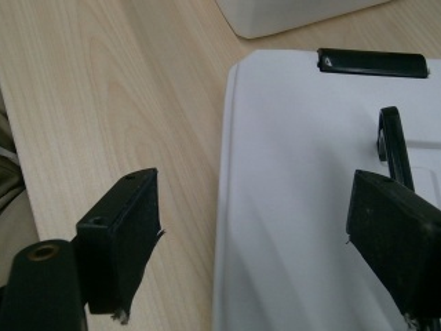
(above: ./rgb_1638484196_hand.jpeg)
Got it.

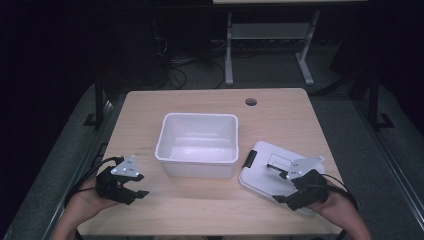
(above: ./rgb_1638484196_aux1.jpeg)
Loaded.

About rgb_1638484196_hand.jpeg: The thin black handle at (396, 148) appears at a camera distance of 125 millimetres.
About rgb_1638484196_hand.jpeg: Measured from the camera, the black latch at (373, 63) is 186 millimetres away.
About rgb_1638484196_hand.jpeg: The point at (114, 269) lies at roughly 68 millimetres from the camera.
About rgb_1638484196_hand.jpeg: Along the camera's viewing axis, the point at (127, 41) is 223 millimetres out.
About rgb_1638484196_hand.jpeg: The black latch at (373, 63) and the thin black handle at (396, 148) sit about 87 millimetres from each other.
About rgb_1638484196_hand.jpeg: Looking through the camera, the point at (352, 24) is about 235 millimetres away.
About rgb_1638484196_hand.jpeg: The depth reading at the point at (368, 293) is 142 millimetres.
